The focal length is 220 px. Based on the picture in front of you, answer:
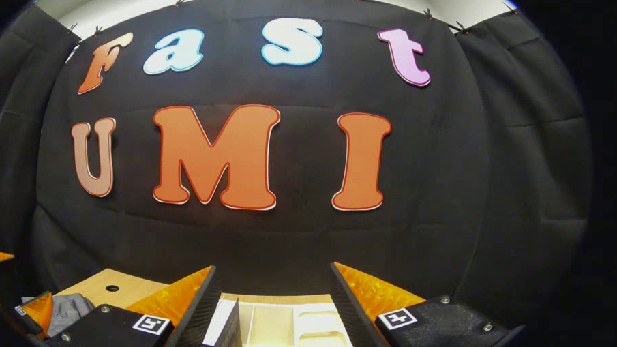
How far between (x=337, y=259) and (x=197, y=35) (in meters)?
0.972

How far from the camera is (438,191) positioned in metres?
0.689

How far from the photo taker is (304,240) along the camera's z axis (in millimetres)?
635

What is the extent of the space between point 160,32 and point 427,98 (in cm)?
99.3

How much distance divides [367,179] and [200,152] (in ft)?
1.572

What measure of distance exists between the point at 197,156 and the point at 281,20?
572 mm

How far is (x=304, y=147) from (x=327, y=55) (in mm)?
332

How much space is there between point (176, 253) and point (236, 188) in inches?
13.66

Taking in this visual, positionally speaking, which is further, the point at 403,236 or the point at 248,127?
the point at 403,236

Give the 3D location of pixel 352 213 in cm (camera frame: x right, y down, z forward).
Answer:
(13.4, 13.5, 64.2)

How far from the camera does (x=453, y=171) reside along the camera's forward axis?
0.690 metres

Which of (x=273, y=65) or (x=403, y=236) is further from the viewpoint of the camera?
(x=403, y=236)

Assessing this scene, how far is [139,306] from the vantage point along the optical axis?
0.214 feet

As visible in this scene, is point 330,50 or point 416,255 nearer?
point 330,50

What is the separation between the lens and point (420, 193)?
0.676m

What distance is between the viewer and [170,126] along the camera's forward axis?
20.47 inches

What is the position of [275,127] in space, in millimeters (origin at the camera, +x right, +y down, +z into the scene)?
(-86, -140, 566)

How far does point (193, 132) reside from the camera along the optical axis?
1.744 feet

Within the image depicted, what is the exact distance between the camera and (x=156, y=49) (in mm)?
510

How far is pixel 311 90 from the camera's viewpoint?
0.575 meters

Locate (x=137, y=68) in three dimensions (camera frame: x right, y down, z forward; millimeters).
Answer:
(-559, -424, 495)
